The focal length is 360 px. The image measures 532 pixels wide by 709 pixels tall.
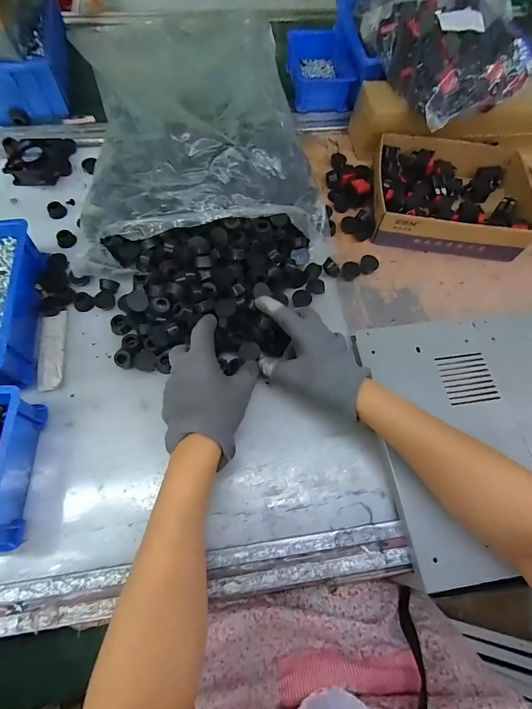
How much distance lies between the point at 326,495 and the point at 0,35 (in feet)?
2.314

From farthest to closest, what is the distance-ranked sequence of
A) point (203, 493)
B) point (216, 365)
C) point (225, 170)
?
point (225, 170) > point (216, 365) > point (203, 493)

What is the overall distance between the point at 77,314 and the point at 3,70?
383 millimetres

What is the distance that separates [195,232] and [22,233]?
0.650 ft

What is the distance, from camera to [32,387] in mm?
408

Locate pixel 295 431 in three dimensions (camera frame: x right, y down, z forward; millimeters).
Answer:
(34, 89, 418)

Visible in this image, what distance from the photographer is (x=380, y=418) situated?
0.342m

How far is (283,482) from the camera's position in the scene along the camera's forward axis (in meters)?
0.383

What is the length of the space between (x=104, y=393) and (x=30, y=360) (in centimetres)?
9.0

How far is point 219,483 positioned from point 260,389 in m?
0.119

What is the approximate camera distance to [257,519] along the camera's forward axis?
1.201 feet

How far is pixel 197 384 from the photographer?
1.108 feet

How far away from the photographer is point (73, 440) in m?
0.387

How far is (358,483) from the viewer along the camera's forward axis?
0.382 meters

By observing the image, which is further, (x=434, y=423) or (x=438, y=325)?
(x=438, y=325)

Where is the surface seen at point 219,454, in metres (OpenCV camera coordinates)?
(-0.041, 0.089, 0.319)

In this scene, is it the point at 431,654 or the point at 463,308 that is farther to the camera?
the point at 463,308

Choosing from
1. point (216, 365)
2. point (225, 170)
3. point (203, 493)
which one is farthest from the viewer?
point (225, 170)

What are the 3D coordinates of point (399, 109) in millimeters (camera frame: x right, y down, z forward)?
(188, -347, 511)

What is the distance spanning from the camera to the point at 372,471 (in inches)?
15.35

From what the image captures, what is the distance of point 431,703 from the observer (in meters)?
0.336

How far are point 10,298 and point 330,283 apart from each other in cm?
36.9
